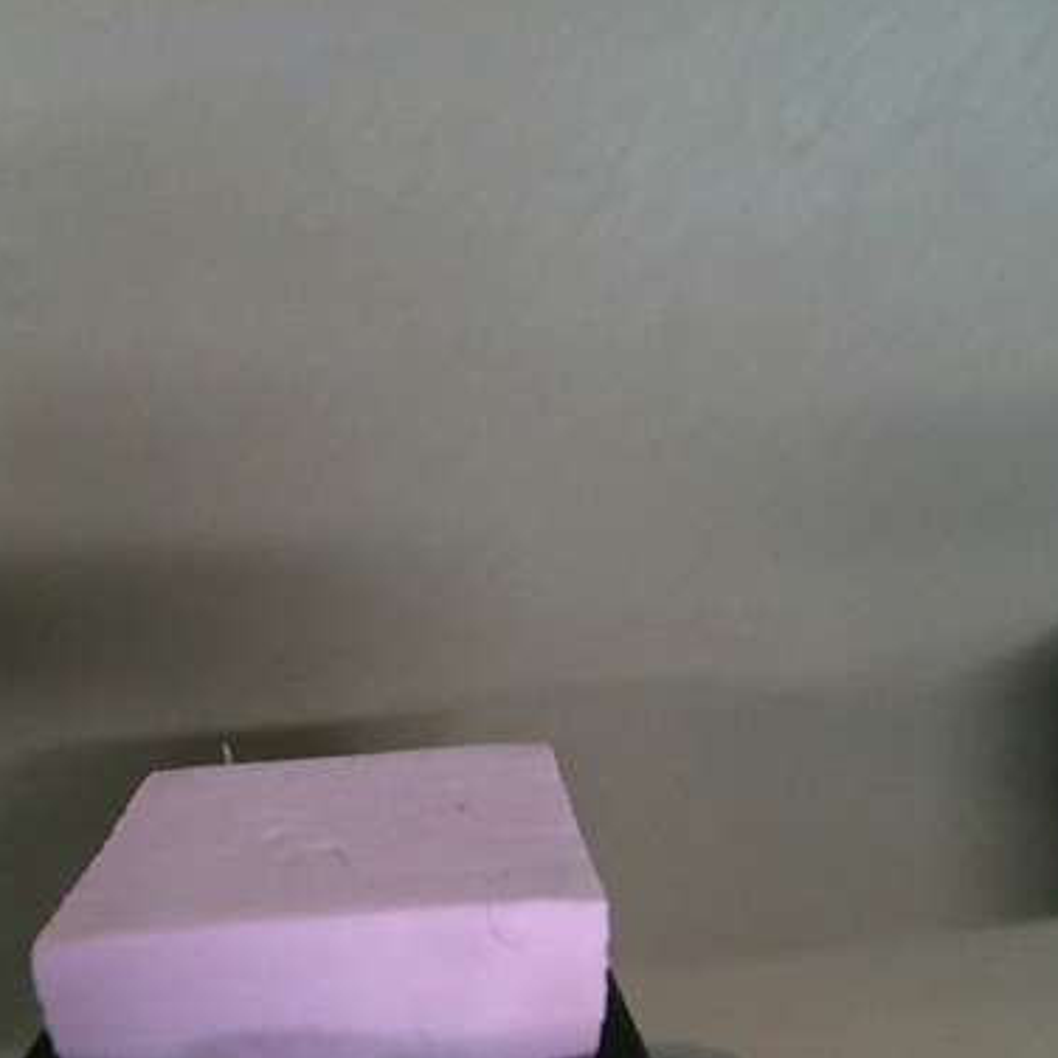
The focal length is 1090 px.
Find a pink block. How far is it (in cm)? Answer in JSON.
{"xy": [322, 974], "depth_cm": 11.8}
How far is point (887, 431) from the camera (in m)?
0.229
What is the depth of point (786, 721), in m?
0.241
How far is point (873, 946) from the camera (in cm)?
25.2
